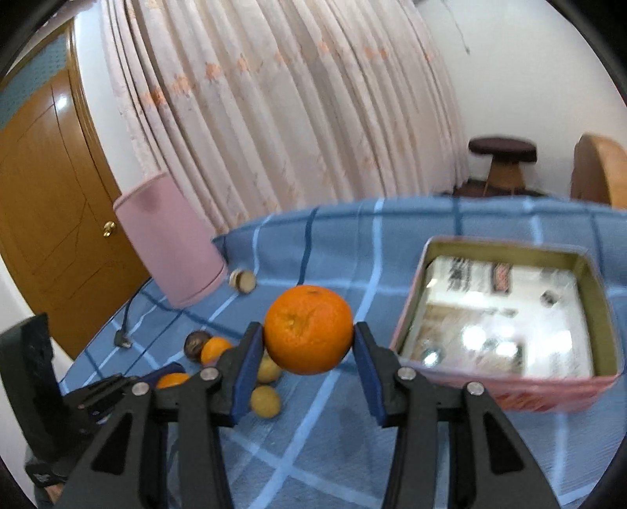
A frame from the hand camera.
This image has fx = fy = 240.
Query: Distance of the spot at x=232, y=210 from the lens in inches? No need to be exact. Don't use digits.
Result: Forty inches
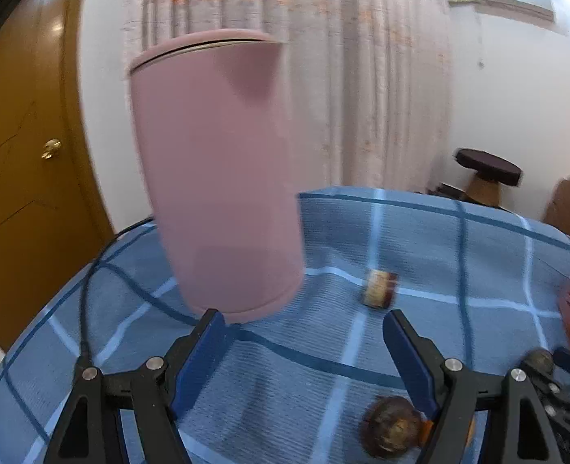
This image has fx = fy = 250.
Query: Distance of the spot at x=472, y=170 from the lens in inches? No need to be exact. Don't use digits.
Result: Seventy-four inches
